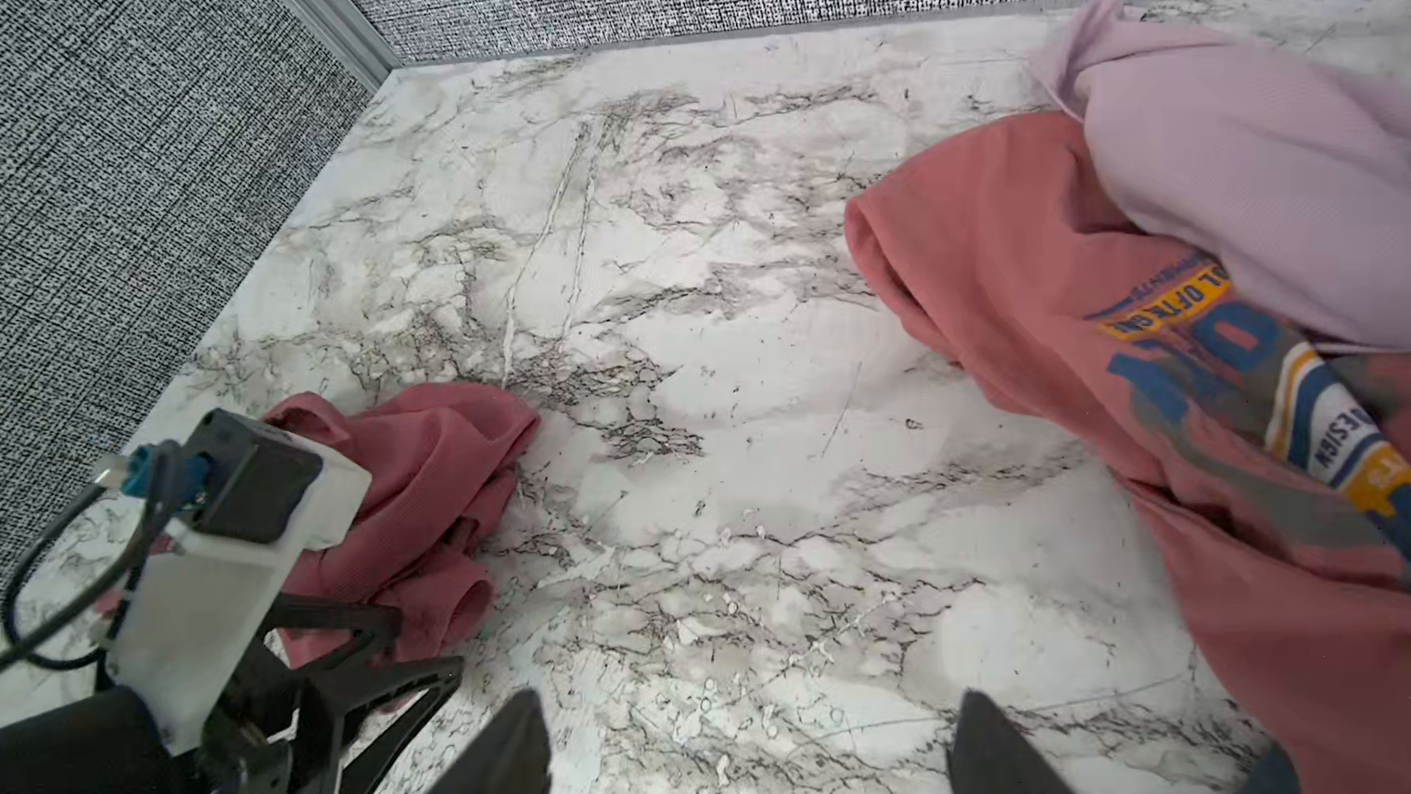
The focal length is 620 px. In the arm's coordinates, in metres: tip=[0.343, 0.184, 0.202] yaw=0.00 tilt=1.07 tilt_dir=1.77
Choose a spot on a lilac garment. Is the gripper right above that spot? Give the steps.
Lilac garment: pixel (1381, 220)
Where the gripper would land: (910, 771)
Offset right in the image ≈ 0.144 m
Offset up in the image ≈ 0.102 m
Image right, in the arm's axes = (cos(yaw), sin(yaw)) = (cos(0.00), sin(0.00)) = (1.000, 0.000)
Image up, in the arm's axes = (-sin(yaw), cos(yaw)) = (0.000, 1.000)
Move = offset right · image right + offset up · image up = 0.144 · (1.000, 0.000) + 0.102 · (0.000, 1.000) = (0.144, 0.102) m
Target = tip + move = (0.343, 0.184) + (0.144, 0.102) = (0.487, 0.286) m
Distance to move = √(0.144² + 0.102²) = 0.176 m
Lined up (within 0.02 m)? 0.176 ≥ 0.02, so no
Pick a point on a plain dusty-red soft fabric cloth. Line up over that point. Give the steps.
Plain dusty-red soft fabric cloth: pixel (441, 444)
Where the gripper would land: (910, 771)
Offset right in the image ≈ -0.220 m
Offset up in the image ≈ 0.143 m
Image right, in the arm's axes = (cos(yaw), sin(yaw)) = (cos(0.00), sin(0.00)) = (1.000, 0.000)
Image up, in the arm's axes = (-sin(yaw), cos(yaw)) = (0.000, 1.000)
Move = offset right · image right + offset up · image up = -0.220 · (1.000, 0.000) + 0.143 · (0.000, 1.000) = (-0.220, 0.143) m
Target = tip + move = (0.343, 0.184) + (-0.220, 0.143) = (0.123, 0.327) m
Distance to move = √((-0.220)² + 0.143²) = 0.262 m
Lined up already (within 0.02 m)? 0.262 ≥ 0.02, so no
